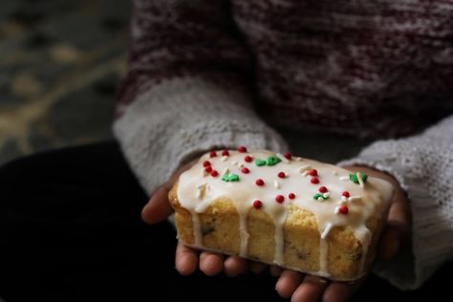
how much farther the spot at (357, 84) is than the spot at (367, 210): 5.8 in
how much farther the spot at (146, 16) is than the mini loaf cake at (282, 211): 8.7 in
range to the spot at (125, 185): 31.3 in
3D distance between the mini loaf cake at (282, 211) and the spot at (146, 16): 11.2 in
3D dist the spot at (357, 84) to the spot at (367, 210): 6.7 in
